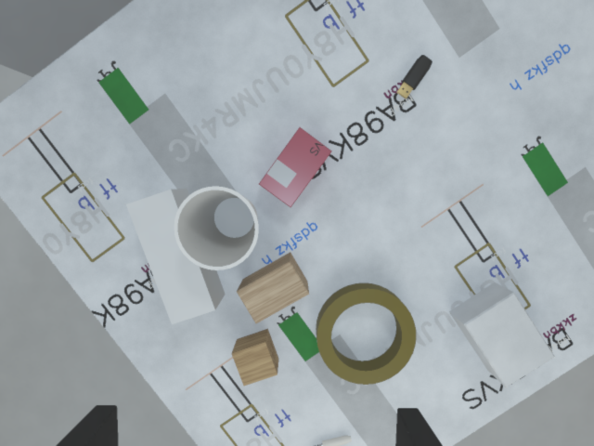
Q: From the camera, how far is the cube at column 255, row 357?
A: 16 inches
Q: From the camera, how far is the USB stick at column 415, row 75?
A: 16 inches
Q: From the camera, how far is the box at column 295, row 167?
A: 15 inches
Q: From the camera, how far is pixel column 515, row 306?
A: 16 inches
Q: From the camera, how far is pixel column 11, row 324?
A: 46 inches
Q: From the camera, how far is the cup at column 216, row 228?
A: 17 inches
